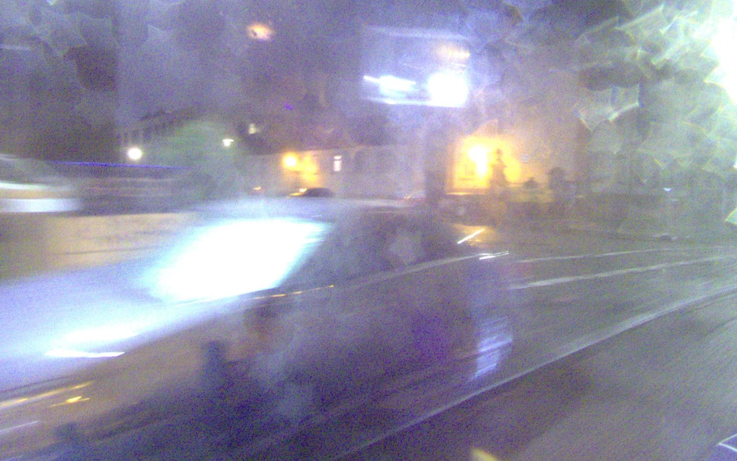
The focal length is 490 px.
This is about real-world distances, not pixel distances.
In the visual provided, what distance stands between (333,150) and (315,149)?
10.3ft

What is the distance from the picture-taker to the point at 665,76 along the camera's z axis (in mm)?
40501

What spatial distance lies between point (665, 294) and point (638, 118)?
111 ft

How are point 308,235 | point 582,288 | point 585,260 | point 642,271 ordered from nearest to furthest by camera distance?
point 308,235 → point 582,288 → point 642,271 → point 585,260

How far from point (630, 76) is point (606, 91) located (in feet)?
14.8

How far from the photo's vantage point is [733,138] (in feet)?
187

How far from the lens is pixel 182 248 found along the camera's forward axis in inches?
126

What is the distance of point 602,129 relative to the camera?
32.7 meters

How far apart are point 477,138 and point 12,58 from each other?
34.2 metres

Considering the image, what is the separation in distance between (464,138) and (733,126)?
38642mm

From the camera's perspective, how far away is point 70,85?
37.5m

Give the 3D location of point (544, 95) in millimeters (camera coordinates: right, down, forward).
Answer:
(11780, -8757, 33443)

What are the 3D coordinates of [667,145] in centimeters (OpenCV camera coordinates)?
(2452, -682, 4181)

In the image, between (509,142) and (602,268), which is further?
(509,142)

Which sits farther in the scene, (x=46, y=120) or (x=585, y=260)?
(x=46, y=120)

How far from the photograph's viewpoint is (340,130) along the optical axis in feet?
169

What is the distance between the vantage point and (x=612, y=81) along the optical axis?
3343 centimetres

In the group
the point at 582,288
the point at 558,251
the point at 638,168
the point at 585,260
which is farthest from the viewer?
the point at 638,168

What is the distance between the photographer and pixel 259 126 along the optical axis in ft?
216

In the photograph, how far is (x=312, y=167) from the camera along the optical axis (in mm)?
52505

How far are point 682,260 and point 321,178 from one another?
136ft

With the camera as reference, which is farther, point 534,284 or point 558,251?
point 558,251

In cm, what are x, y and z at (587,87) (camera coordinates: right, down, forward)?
(1372, -869, 3145)
